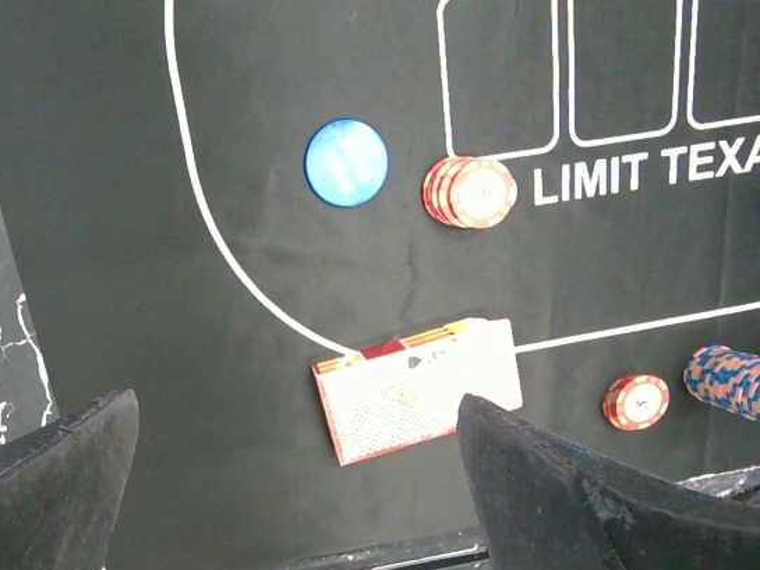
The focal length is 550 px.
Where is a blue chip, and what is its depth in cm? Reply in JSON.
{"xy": [346, 162], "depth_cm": 31.7}
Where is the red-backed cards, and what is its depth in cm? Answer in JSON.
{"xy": [420, 409], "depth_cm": 34.7}
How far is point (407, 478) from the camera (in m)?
0.384
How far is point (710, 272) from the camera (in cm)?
37.1
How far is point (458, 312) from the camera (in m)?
0.356
